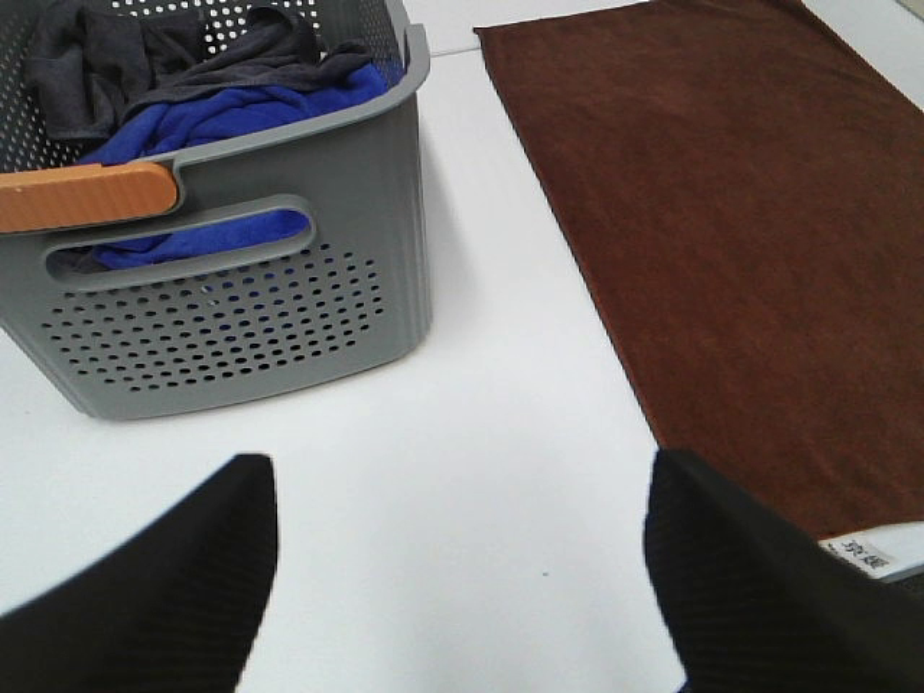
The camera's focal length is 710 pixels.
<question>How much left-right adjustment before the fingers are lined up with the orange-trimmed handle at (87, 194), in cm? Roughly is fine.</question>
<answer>15 to the left</answer>
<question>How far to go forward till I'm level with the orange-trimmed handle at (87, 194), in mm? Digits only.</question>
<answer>190</answer>
